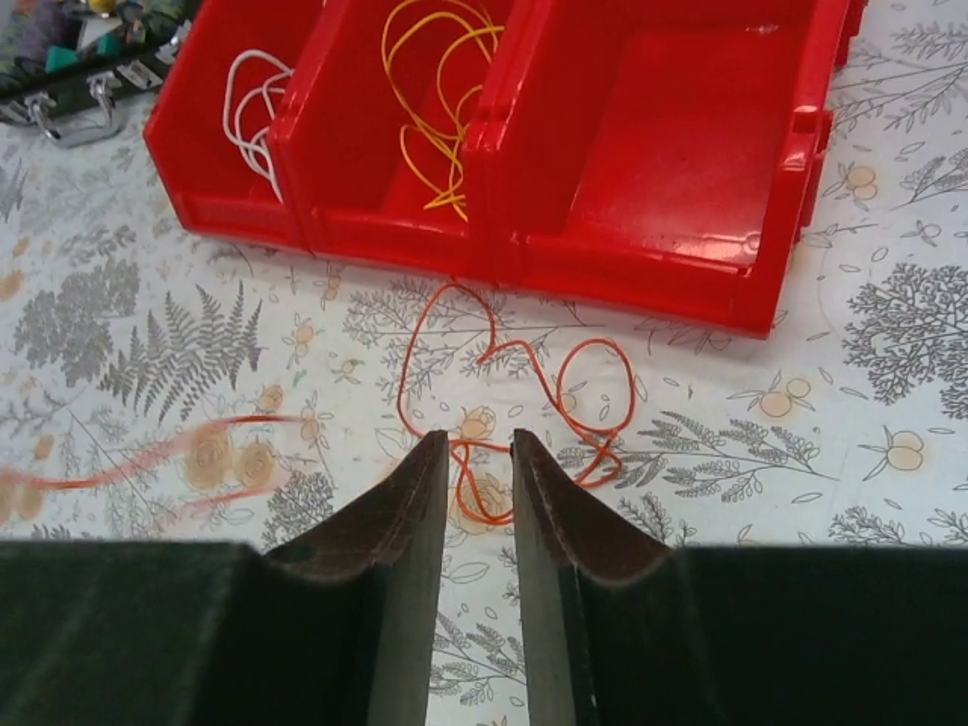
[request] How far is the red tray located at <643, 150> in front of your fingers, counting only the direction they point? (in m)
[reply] about 0.196 m
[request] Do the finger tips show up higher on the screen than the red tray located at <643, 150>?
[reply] no
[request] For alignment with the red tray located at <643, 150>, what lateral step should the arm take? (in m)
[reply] right 0.081 m
